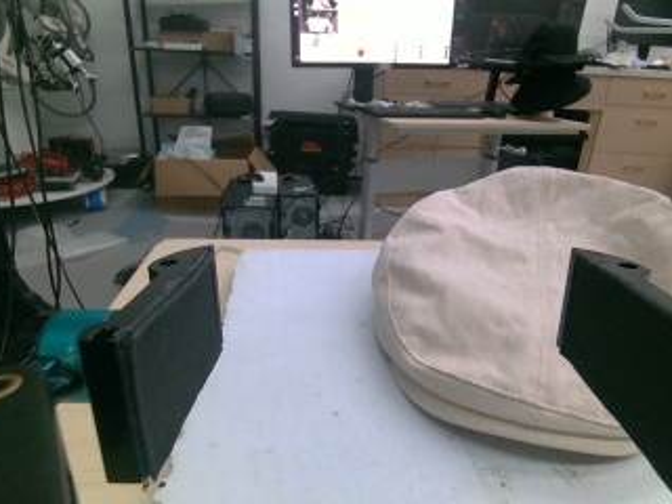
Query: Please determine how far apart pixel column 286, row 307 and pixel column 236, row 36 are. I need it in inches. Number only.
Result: 108.8
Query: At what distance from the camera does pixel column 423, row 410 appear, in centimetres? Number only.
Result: 24.2
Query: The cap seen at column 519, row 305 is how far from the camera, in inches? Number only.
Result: 10.0
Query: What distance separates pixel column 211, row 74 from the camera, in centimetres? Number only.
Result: 296.3
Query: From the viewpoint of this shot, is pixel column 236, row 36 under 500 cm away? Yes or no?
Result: Yes.
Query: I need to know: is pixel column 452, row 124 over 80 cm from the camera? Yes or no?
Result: Yes.
